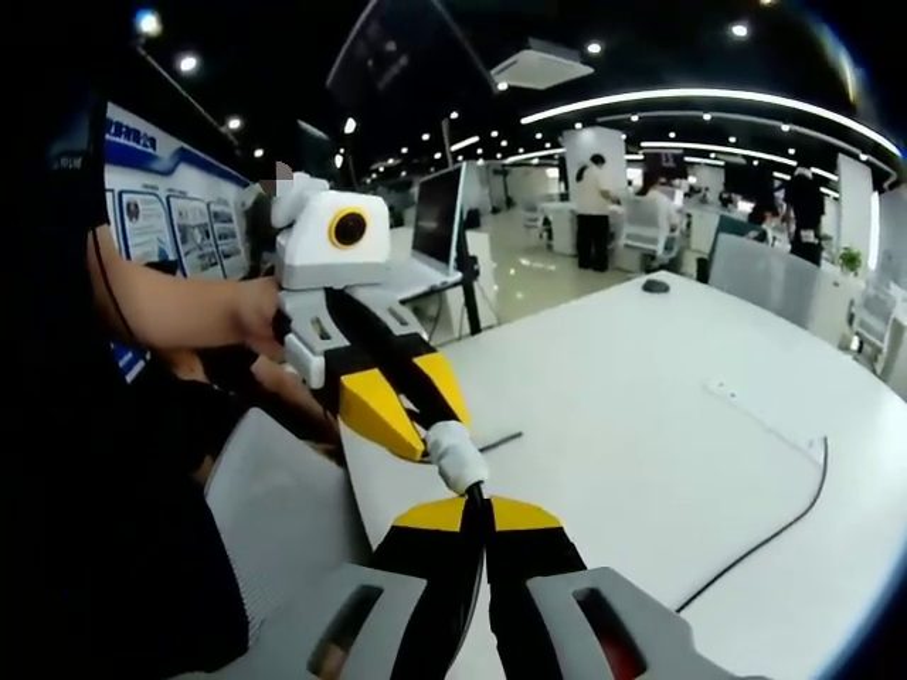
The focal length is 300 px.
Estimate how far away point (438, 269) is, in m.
0.664
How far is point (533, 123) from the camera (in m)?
4.524
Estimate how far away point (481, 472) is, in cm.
11.2
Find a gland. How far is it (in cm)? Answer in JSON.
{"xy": [454, 454], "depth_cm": 11.6}
